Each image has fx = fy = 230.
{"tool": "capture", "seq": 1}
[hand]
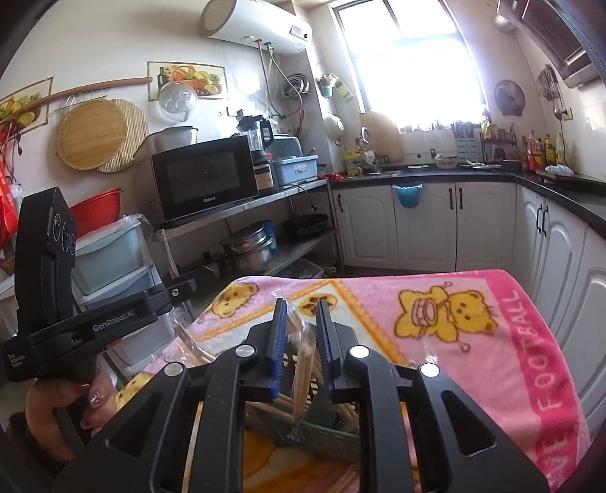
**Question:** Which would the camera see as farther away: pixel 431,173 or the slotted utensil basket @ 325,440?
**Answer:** pixel 431,173

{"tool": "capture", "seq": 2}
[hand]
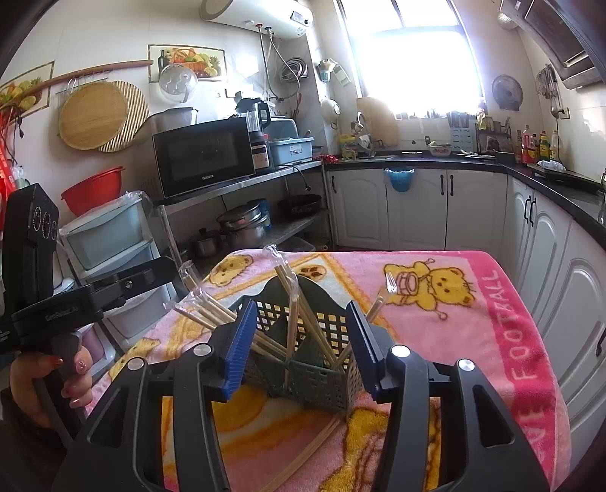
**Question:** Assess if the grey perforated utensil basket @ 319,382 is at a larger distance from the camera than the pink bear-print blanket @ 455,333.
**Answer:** nope

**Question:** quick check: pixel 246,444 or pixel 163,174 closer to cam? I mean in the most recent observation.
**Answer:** pixel 246,444

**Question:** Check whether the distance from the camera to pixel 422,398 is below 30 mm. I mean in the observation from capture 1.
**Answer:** nope

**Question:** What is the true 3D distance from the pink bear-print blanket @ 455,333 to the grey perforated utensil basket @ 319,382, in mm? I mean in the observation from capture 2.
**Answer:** 252 mm

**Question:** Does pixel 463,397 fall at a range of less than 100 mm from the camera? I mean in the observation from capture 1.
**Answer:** yep

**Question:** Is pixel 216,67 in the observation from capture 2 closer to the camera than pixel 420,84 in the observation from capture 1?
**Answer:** yep

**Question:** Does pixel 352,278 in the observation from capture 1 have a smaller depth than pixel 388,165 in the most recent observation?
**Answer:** yep

